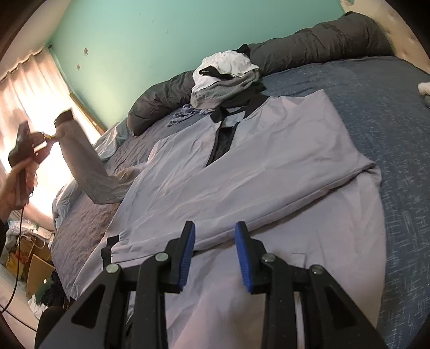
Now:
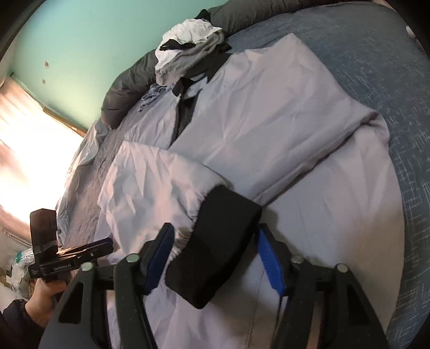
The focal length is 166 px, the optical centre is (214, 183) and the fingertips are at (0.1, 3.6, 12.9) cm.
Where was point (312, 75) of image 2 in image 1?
[334, 130]
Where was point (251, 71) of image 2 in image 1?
[288, 118]
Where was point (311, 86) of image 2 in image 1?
[333, 139]
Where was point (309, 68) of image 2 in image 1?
[332, 124]
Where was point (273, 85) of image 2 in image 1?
[305, 134]
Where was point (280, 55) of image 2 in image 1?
[312, 110]
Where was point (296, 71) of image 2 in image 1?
[323, 125]
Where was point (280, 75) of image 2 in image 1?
[310, 127]
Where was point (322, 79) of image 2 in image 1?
[341, 135]
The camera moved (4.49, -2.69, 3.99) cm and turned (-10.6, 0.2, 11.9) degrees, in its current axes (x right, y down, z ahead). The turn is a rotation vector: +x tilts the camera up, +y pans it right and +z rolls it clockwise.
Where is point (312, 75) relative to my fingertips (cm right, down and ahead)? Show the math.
Match in image 1: (334, 130)
Lens distortion: too large to triangulate
Estimated depth: about 12.2 cm
Right of the camera: about 10.2 cm
Down from the camera: about -11.4 cm
Offset = (right, down, depth) - fingertips = (10.2, -11.4, 12.2) - (0.1, 3.6, 12.9) = (10.1, -15.0, -0.7) cm
Between the fingers? no
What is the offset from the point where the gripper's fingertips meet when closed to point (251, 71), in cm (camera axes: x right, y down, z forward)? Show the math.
Match in image 1: (288, 118)
Lens distortion: too large to triangulate
Estimated depth: about 18.9 cm
Right of the camera: about 5.2 cm
Down from the camera: about -15.7 cm
Offset = (right, down, depth) - fingertips = (5.2, -15.7, 18.9) - (0.1, 3.6, 12.9) = (5.1, -19.3, 6.0) cm
Between the fingers? no
